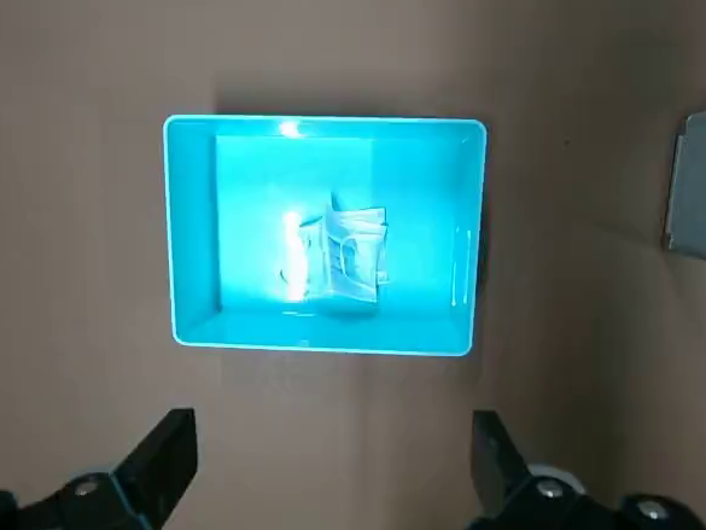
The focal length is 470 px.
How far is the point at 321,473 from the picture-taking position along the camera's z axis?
632 millimetres

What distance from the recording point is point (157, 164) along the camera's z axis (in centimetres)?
57.4

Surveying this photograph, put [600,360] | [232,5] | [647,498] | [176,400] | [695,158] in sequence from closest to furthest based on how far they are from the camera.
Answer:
[647,498], [695,158], [232,5], [600,360], [176,400]

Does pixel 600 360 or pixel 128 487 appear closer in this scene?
pixel 128 487

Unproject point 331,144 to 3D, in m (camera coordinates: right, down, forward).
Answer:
(-0.026, -0.144, 0.560)

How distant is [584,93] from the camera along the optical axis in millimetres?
530

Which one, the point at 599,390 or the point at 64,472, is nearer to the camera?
the point at 599,390

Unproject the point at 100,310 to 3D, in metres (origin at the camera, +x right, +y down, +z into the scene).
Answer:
(-0.328, 0.060, 0.611)

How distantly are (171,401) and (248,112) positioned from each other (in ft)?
1.273

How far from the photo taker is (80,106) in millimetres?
567

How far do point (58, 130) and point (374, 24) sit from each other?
402 mm

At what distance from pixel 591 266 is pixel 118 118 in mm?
601

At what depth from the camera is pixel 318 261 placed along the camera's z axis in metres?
0.585

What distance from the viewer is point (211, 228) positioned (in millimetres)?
578

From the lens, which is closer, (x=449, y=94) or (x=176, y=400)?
(x=449, y=94)

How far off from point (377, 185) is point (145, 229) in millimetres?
295

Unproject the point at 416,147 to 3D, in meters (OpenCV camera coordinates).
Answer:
(0.076, -0.139, 0.554)

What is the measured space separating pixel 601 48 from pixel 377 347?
42.0cm

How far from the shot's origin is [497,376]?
0.594m

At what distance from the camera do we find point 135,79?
1.830ft

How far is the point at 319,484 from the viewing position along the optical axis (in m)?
0.636

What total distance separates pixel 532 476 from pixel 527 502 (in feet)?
0.042

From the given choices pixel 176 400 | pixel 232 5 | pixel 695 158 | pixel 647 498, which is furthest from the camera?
pixel 176 400
